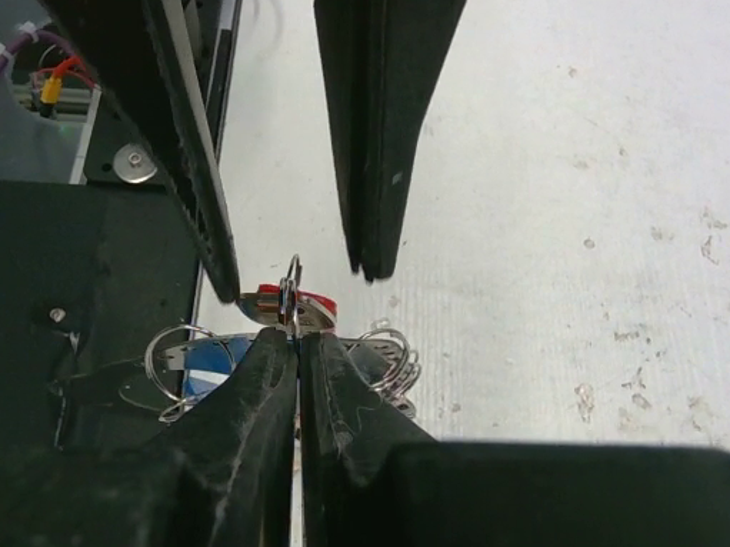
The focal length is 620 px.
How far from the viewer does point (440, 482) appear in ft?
0.11

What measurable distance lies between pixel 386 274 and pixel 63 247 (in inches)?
11.45

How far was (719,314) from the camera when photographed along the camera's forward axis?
1.297 ft

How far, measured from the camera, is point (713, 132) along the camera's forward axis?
0.45m

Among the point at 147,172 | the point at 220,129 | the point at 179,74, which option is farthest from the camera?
the point at 220,129

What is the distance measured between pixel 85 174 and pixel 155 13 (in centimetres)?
32.8

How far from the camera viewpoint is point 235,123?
16.20 inches

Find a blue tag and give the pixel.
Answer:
[210, 357]

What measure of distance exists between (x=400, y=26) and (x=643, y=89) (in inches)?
16.40

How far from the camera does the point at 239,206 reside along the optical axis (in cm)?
38.8

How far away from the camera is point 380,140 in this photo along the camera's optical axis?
0.12 metres

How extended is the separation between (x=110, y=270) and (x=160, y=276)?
3.0 centimetres

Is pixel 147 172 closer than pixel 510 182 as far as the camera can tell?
Yes

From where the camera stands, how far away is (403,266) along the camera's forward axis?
0.39 m

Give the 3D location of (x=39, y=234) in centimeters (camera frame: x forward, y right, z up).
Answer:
(36.2, -19.9, 2.4)

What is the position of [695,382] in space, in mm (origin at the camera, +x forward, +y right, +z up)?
(377, 191, -63)

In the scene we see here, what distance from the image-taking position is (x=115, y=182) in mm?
378

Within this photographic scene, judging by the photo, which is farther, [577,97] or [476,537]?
[577,97]
